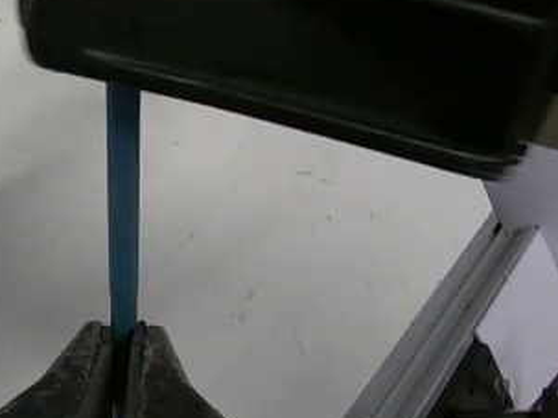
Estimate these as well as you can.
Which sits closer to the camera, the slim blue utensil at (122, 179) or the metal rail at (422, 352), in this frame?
the slim blue utensil
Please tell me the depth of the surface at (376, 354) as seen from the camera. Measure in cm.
approximately 50.5 cm
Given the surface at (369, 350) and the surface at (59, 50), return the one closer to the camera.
the surface at (59, 50)
